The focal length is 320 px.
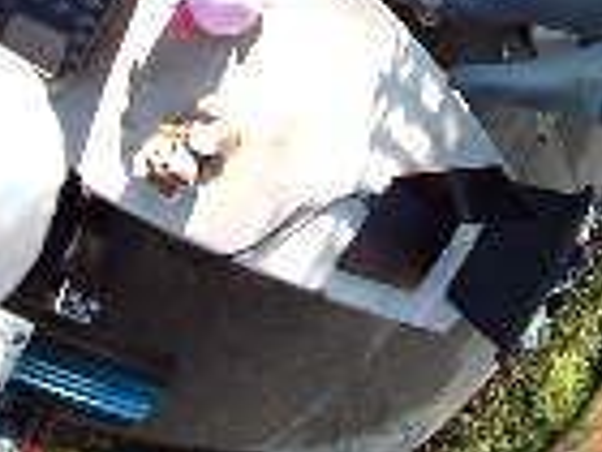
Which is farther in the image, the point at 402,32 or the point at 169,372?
the point at 402,32

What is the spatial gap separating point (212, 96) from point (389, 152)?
0.412m

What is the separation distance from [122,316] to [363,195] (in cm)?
105.3

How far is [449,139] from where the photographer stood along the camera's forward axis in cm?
80.2

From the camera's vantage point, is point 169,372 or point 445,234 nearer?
point 169,372

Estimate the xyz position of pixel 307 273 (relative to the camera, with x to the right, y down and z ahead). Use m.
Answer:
(0.016, 0.107, 0.774)

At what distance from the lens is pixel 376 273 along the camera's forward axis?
0.855 metres

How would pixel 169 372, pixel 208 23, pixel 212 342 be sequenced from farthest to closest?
1. pixel 212 342
2. pixel 169 372
3. pixel 208 23

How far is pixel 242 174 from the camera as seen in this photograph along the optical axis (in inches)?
22.74

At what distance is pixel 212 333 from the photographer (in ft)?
4.703

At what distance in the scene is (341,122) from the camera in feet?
2.036

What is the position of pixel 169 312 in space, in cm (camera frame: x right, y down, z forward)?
(-50.6, 37.2, 129.0)

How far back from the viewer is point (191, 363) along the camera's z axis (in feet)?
4.838

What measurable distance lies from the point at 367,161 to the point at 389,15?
309 millimetres

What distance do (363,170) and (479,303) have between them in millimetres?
624

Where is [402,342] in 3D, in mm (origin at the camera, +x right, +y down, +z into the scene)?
(668, 782, 2191)

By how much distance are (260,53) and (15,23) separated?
1.323ft

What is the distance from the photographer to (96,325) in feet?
3.891

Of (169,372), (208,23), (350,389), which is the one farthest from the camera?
(350,389)

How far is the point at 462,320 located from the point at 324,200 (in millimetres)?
2364

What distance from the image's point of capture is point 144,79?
41.9 centimetres

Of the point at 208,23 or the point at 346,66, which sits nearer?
the point at 208,23

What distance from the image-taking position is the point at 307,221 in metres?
0.694
